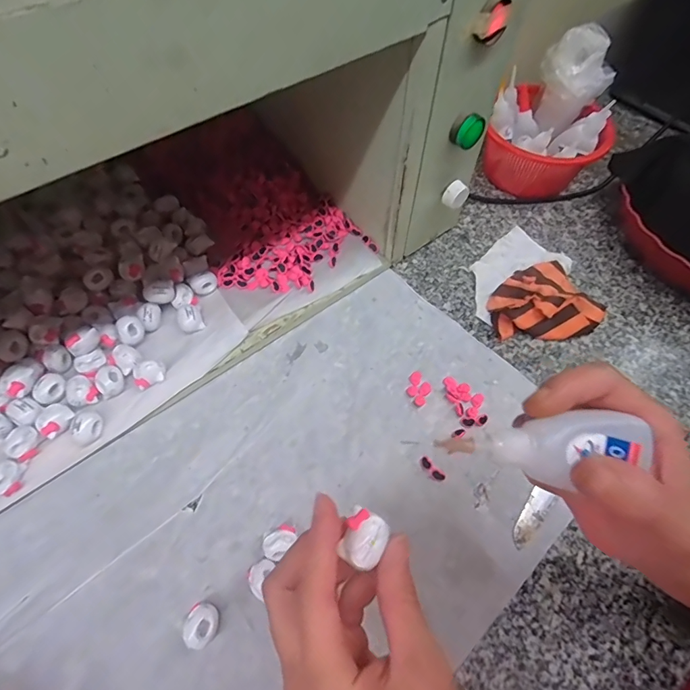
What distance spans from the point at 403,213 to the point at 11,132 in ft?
0.99

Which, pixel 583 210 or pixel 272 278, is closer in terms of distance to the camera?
pixel 272 278

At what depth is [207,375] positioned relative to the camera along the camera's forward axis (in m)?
0.39

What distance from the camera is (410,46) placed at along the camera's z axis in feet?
0.94

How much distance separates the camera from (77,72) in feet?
0.56

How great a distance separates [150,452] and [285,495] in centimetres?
12.1

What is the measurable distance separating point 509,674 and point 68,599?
30.6 cm

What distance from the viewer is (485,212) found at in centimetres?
52.2

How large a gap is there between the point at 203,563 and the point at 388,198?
343mm

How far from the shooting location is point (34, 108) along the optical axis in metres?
0.17

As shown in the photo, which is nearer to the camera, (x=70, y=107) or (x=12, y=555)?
(x=70, y=107)

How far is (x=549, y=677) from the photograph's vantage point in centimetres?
28.9

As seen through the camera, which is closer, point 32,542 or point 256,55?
point 256,55

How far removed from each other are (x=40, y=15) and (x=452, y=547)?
0.37 metres

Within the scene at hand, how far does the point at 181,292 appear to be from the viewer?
40.3 centimetres

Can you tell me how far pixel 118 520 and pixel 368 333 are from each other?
0.27 m

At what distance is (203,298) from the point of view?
417 mm

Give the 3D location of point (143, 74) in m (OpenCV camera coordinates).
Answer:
(-0.088, -0.118, 0.187)

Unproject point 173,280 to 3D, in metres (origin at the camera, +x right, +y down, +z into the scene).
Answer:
(-0.161, -0.060, 0.401)

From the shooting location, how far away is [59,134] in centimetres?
18.2

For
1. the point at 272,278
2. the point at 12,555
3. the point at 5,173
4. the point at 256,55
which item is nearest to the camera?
the point at 5,173

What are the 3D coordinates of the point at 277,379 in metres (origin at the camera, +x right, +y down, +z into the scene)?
(-0.062, 0.032, 0.395)

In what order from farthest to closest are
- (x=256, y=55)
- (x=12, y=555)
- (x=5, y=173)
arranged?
(x=12, y=555), (x=256, y=55), (x=5, y=173)
